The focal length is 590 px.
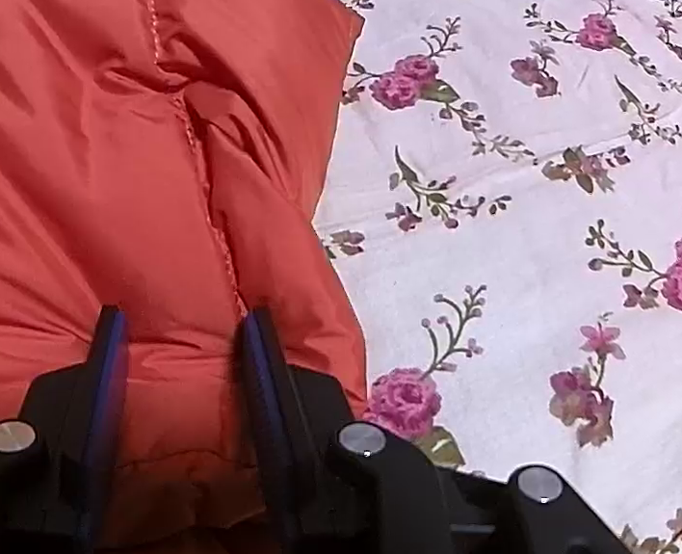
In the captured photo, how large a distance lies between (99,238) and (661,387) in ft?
0.467

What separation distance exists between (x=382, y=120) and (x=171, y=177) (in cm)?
8.2

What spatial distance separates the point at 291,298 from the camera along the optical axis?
0.404ft

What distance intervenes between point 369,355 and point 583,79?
14.2 cm

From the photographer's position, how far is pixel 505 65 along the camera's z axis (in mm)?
206

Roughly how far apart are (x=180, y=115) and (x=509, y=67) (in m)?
0.130

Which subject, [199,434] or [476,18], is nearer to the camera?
[199,434]

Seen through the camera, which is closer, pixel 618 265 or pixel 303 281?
pixel 303 281

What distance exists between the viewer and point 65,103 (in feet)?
0.403

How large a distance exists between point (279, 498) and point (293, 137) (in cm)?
8.9

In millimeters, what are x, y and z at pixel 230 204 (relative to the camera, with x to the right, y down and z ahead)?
(-24, -16, 129)

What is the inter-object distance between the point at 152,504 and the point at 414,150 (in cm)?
12.5

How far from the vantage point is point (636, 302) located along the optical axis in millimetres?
152

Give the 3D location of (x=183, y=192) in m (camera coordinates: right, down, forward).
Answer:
(-0.035, -0.019, 0.127)

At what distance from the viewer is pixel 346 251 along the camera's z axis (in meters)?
0.157

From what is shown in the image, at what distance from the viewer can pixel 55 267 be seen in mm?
114

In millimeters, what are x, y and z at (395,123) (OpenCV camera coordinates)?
(18, -48, 185)

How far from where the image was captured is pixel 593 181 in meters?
0.177

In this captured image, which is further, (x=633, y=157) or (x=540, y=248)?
(x=633, y=157)

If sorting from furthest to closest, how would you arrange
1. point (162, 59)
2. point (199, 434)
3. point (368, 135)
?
point (368, 135) > point (162, 59) > point (199, 434)

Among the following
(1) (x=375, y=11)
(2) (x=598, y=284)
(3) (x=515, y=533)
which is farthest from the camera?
(1) (x=375, y=11)

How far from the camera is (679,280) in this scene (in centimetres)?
15.8

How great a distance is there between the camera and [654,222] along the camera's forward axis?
170 mm
